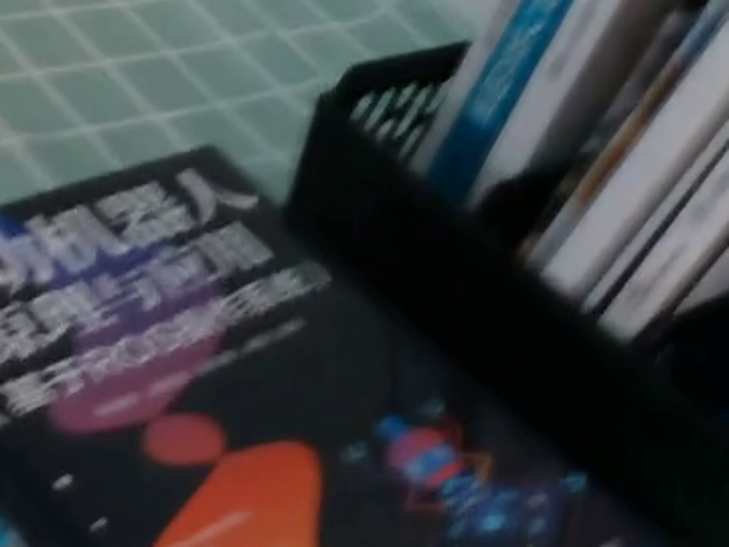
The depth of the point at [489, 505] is 36 centimetres.
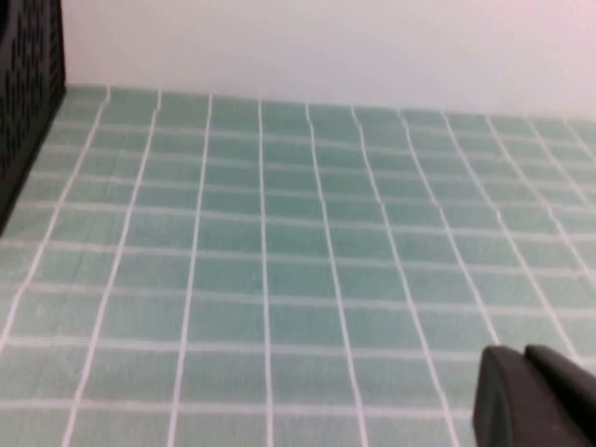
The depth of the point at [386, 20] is 49 centimetres.
